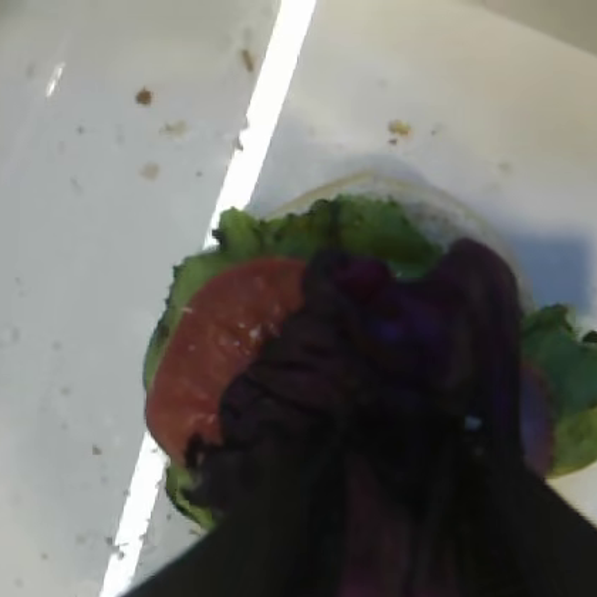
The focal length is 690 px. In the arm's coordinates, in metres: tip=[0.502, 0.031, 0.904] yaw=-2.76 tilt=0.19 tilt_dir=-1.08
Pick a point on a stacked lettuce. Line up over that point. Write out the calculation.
Stacked lettuce: at (577, 378)
Going straight down, the gripper lands at: (401, 469)
Gap right in the image ≈ 0.037 m
Gap up in the image ≈ 0.009 m
Image right, in the arm's axes = (cos(yaw), sin(yaw)) = (cos(-2.76), sin(-2.76)) = (-0.928, -0.372)
Image up, in the arm's axes = (-sin(yaw), cos(yaw)) = (0.372, -0.928)
Move = gap right · image right + gap up · image up = 0.037 · (-0.928, -0.372) + 0.009 · (0.372, -0.928) = (-0.031, -0.022) m
New position = tip + move = (0.502, 0.031) + (-0.031, -0.022) = (0.471, 0.009) m
Distance to move = √((-0.031)² + (-0.022)²) = 0.038 m
Lined up before moving (within 0.02 m)? 0.038 ≥ 0.02, so no
